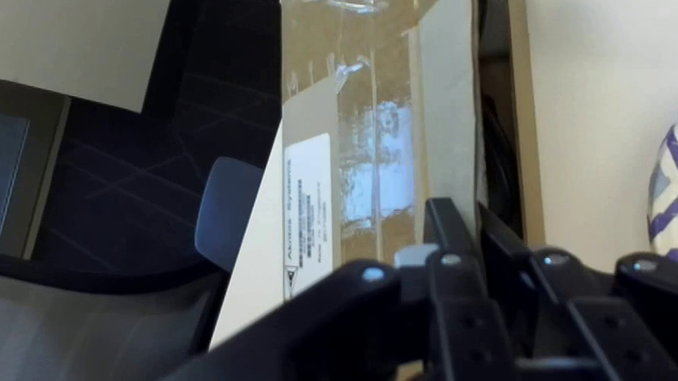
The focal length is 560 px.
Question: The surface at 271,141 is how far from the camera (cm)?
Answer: 144 centimeters

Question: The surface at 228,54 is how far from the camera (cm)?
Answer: 155 centimeters

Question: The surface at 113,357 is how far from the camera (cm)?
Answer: 68 centimeters

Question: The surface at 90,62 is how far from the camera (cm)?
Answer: 139 centimeters

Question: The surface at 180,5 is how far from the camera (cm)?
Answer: 156 centimeters

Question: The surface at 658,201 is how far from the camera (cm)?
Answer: 21 centimeters

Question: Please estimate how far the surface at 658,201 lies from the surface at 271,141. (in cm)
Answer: 128 centimeters

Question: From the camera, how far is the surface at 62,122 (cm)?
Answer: 198 centimeters

